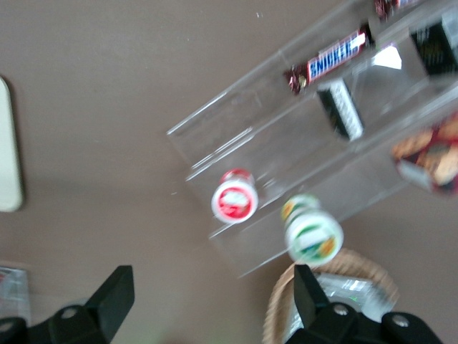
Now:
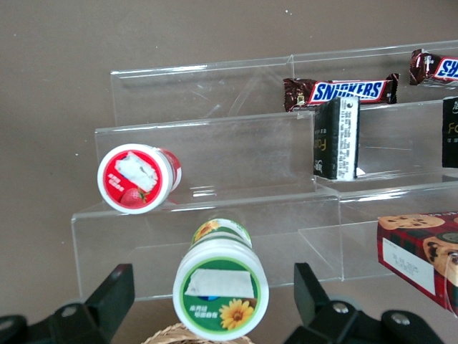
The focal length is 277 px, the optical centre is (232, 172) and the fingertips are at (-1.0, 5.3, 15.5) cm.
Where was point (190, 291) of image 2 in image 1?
[301, 247]
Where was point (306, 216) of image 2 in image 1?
[344, 169]
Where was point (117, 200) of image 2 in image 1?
[232, 217]
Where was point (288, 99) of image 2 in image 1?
[293, 86]
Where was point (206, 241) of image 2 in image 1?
[294, 219]
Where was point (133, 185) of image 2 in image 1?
[237, 207]
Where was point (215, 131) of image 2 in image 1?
[259, 141]
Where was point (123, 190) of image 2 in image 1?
[233, 211]
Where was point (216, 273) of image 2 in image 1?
[308, 234]
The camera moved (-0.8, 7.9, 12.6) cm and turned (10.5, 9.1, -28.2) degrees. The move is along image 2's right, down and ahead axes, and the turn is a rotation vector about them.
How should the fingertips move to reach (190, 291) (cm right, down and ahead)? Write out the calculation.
Match in image 1: (301, 247)
Lens distortion: small
With the camera's turn undone = (301, 247) rotated by (-10.5, -9.1, 28.2) degrees = (202, 316)
Parallax in y = 316 - 291 = 25 px
Pixels from centre = 316 - 172 = 144 px
Depth = (focal length * move down - pixels from centre * move ahead) / parallax = (277 * 7.9 - 144 * 12.6) / 25 = (2188.3 - 1814.4) / 25 = 373.9 / 25 = 15.0 cm
Right of the camera = (x - centre x) * depth / focal length = (190 - 232) * 15.0 / 277 = -2.3 cm
Down from the camera = (y - centre y) * depth / focal length = (291 - 172) * 15.0 / 277 = 6.4 cm
From the fingertips = (right, down, depth) - fingertips = (-2.3, 6.4, 15.0) - (-1.0, 5.3, 15.5) = (-1.3, 1.1, -0.5) cm
If I closed now, would that point be between the fingertips? maybe
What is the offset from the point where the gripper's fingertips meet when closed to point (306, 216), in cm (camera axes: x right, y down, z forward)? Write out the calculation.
Match in image 1: (344, 169)
Lens distortion: small
With the camera's turn undone = (344, 169) rotated by (-10.5, -9.1, 28.2) degrees = (276, 260)
Parallax in y = 260 - 216 = 44 px
Pixels from centre = 260 - 172 = 88 px
Depth = (focal length * move down - pixels from centre * move ahead) / parallax = (277 * 7.9 - 88 * 12.6) / 44 = (2188.3 - 1108.8) / 44 = 1079.5 / 44 = 24.5 cm
Right of the camera = (x - centre x) * depth / focal length = (306 - 232) * 24.5 / 277 = 6.5 cm
Down from the camera = (y - centre y) * depth / focal length = (216 - 172) * 24.5 / 277 = 3.9 cm
From the fingertips = (right, down, depth) - fingertips = (6.5, 3.9, 24.5) - (-1.0, 5.3, 15.5) = (7.5, -1.4, 9.0) cm
If I closed now, would that point be between the fingertips? no
